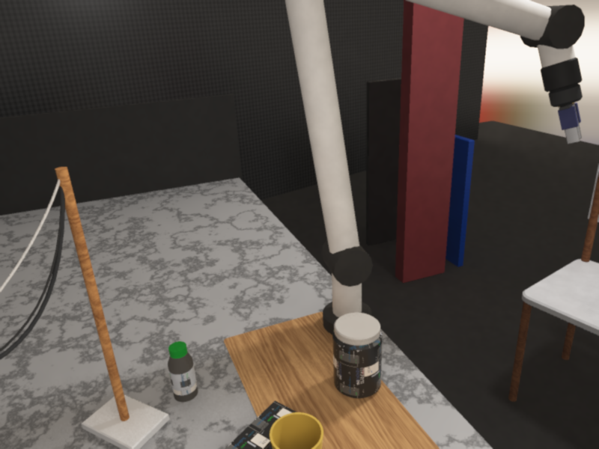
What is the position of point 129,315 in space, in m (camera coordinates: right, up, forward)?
(-0.389, -0.208, 1.098)

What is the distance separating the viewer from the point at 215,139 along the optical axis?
6.363 ft

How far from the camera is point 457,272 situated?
271.4cm

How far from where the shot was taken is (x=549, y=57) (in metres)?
0.937

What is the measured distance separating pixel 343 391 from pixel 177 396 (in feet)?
0.942

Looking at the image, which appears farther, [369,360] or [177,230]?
[177,230]

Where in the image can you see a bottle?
[182, 373]

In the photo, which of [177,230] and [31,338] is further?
[177,230]

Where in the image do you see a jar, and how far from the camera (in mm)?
[357,355], 777 mm

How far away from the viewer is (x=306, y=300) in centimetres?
111.8

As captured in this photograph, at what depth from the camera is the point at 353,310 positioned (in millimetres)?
973

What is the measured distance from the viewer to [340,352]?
79.2 cm

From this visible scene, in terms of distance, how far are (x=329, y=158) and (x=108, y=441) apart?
587 millimetres

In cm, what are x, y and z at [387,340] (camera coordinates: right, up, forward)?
(17.7, -23.4, 96.4)

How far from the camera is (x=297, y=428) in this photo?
67.5 cm

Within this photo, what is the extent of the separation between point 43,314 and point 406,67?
1.815 m

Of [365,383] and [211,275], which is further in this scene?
[211,275]

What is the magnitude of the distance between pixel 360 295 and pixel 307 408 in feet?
0.864

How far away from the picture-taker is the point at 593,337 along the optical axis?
6.984 feet
